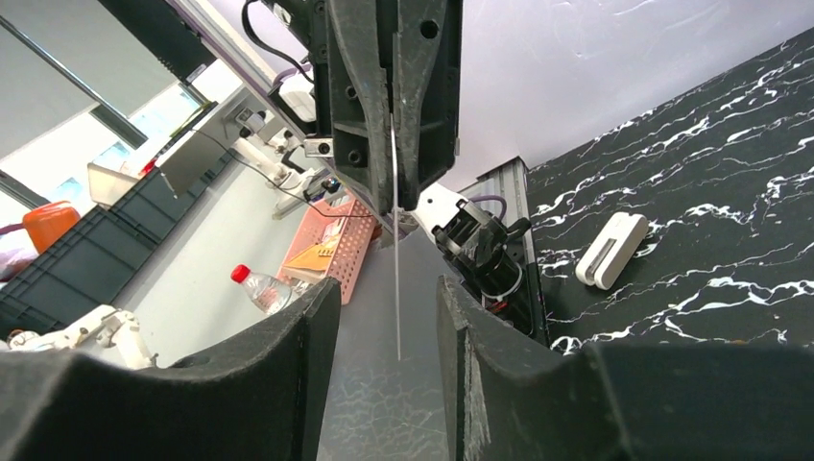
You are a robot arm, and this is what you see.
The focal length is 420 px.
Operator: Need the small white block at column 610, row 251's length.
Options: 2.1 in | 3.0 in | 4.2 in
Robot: 4.2 in
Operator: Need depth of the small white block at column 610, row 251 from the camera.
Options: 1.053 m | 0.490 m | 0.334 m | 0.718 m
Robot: 0.490 m
